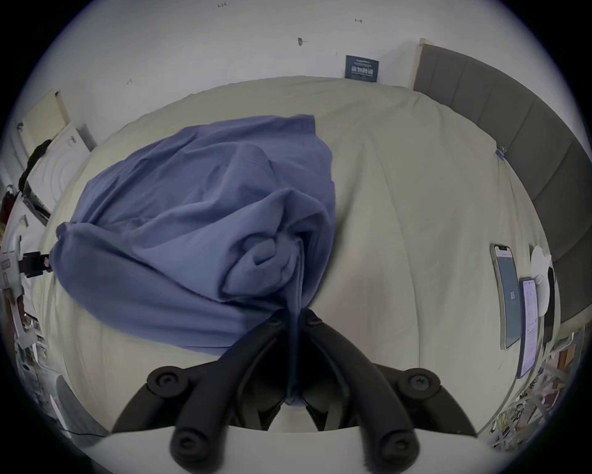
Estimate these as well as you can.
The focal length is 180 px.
**Question:** Depth of the surface at [437, 266] from the viewer?
**Answer:** Approx. 13.5 cm

**Question:** Need depth of the surface at [245, 112] from the camera.
**Answer:** Approx. 30.2 cm

**Question:** What distance separates the surface at [315, 296] from the camera?
**Answer:** Approx. 13.0 cm

**Question:** Is it the surface at [372, 283] or the surface at [189, 166] that's farther from the camera?
**Answer:** The surface at [189, 166]

**Question:** Does the surface at [251, 104] lie beyond 70 cm of the camera?
**Answer:** Nope

**Question:** Distance of the surface at [421, 261] from the lens?
**Answer:** Approx. 13.8 cm

**Question:** distance from the surface at [245, 112] to the surface at [315, 296]?
**Answer:** Approx. 37.5 cm

